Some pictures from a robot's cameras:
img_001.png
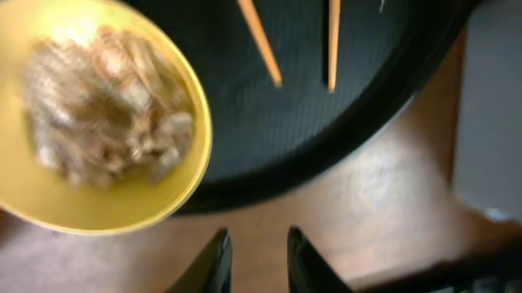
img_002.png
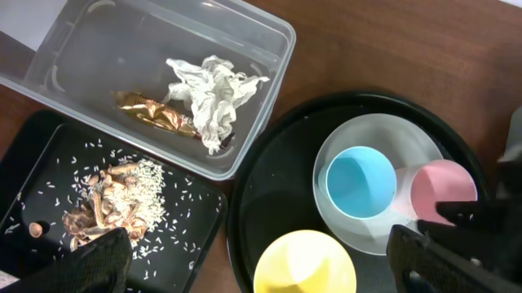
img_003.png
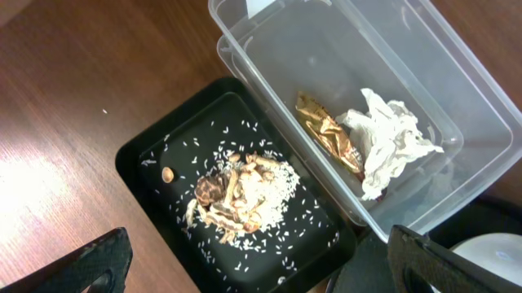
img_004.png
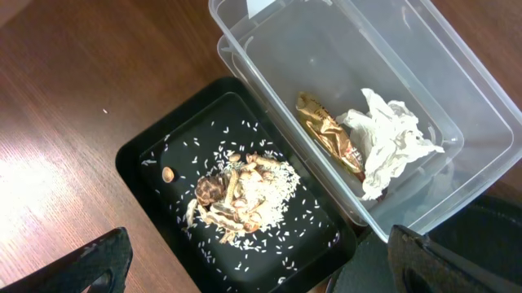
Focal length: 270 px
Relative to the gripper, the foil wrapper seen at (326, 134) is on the right.
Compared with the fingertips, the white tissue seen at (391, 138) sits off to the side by 154 mm to the right.
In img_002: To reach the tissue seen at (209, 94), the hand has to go left.
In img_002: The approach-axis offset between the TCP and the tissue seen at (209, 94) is 252 mm.
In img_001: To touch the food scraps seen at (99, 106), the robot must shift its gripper 99 mm to the left, 24 mm up and 85 mm forward.
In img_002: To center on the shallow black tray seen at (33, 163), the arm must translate left.
